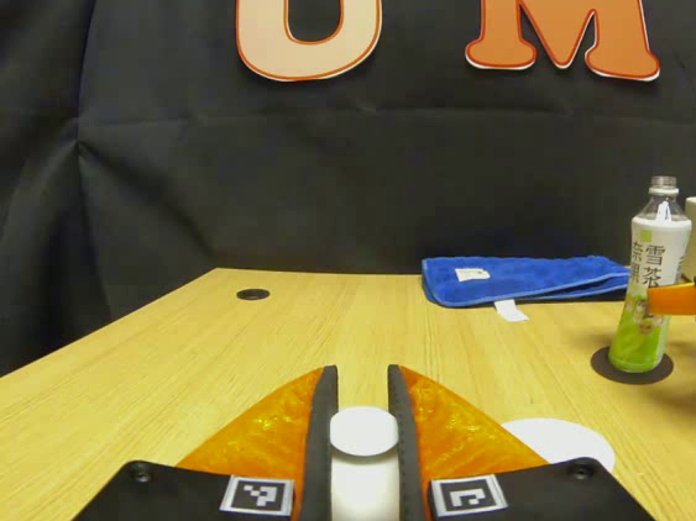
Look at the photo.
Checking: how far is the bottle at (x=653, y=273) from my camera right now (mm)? 289 millimetres.
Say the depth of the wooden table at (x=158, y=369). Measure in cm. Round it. 38 centimetres.
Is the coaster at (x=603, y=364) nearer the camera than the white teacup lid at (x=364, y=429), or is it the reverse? The white teacup lid.
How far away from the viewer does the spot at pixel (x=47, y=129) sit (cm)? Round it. 53 centimetres.
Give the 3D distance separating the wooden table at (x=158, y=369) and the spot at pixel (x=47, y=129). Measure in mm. 538 millimetres.
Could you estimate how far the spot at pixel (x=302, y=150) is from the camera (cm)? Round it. 67 centimetres.
